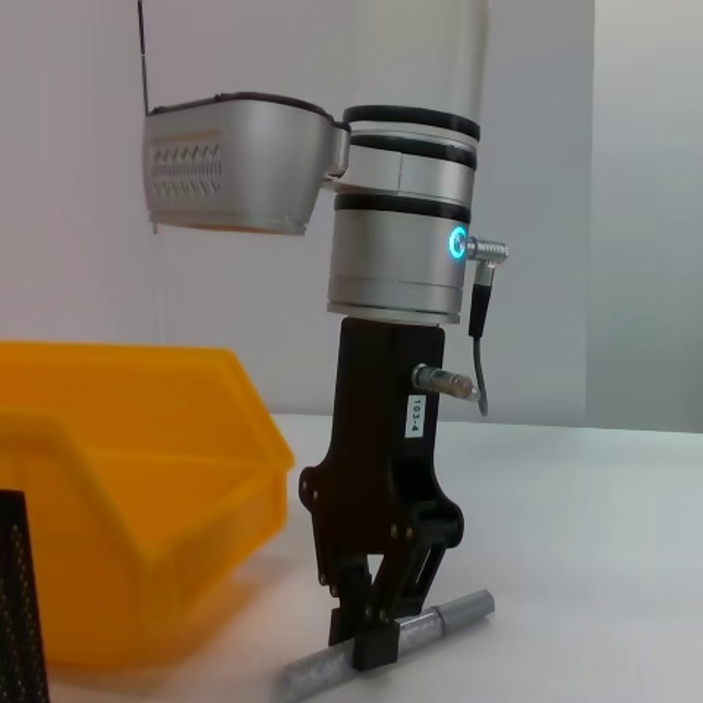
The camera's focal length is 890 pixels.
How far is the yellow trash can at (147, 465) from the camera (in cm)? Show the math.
True size ≈ 16.8 cm
Edge pixels: (147, 347), (147, 670)
Size in the image = 670 - 347 = 323 px
Depth = focal length · true size / size in the image = 890 · 16.8 / 323 = 46.3 cm
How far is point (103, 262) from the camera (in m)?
0.744
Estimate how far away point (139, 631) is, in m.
0.362
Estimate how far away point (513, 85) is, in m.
0.741
